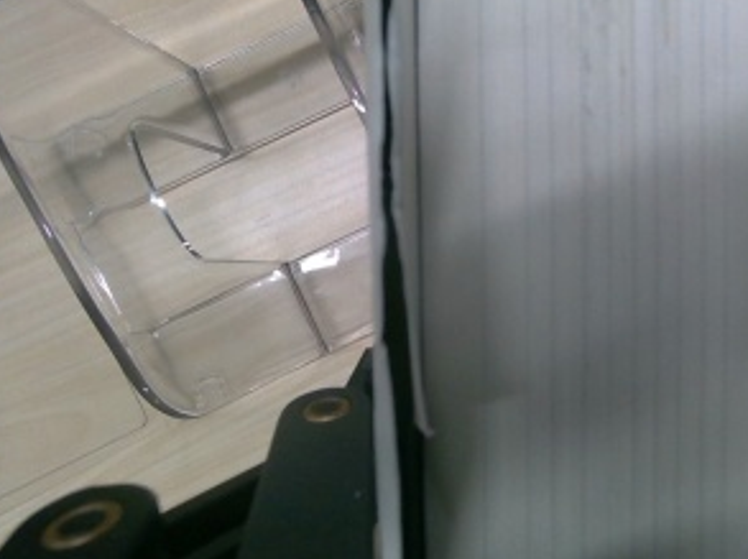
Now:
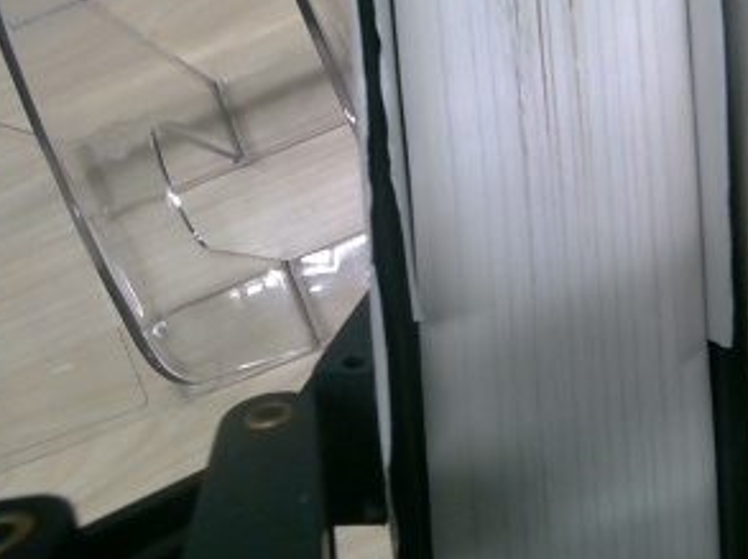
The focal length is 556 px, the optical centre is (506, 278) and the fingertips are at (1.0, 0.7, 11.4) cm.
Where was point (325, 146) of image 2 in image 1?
[325, 131]
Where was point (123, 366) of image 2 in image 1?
[116, 383]
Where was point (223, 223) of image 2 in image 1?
[215, 227]
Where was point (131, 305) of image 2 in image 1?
[113, 322]
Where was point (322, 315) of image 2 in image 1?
[329, 317]
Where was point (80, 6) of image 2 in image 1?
out of view
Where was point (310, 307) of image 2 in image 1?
[315, 311]
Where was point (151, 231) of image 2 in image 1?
[135, 238]
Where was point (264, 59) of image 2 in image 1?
[250, 41]
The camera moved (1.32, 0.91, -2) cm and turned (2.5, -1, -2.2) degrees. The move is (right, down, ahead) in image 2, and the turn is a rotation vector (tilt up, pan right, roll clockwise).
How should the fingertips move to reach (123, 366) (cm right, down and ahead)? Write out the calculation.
Match in image 1: (116, 383)
Lens distortion: small
Without the rotation = (116, 383) rotated by (-2.5, 1, 2.2) degrees = (123, 392)
Parallax in y = 392 - 366 = 26 px
Pixels from centre = 392 - 278 = 114 px
Depth = (focal length × move down - pixels from centre × move ahead) / parallax = (556 × 0.91 - 114 × (-2)) / 26 = (505.96 - (-228)) / 26 = 733.96 / 26 = 28.2 cm
Right of the camera ≈ -19.6 cm
Down from the camera ≈ 4.5 cm
Offset = (right, down, depth) - fingertips = (-19.6, 4.5, 28.2) - (1.0, 0.7, 11.4) = (-20.6, 3.8, 16.8) cm
Would closing now pinch that exact spot? no
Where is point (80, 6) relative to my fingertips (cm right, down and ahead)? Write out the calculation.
Match in image 1: out of view, so can't triangulate
Depth ≈ 21.3 cm
Right of the camera ≈ -16.5 cm
Down from the camera ≈ -10.6 cm
Offset = (right, down, depth) - fingertips = (-16.5, -10.6, 21.3) - (1.0, 0.7, 11.4) = (-17.5, -11.3, 9.9) cm
Would closing now pinch that exact spot? no
